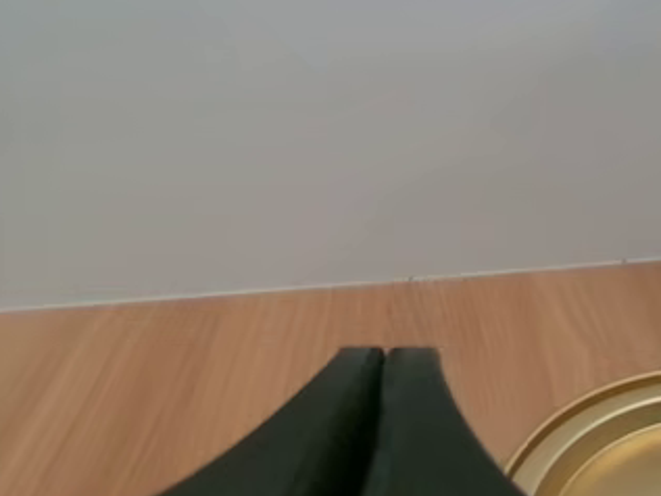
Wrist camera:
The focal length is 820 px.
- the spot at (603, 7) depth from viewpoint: 42 cm
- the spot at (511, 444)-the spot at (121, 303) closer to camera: the spot at (511, 444)
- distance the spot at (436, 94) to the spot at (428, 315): 13 cm
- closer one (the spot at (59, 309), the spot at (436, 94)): the spot at (436, 94)
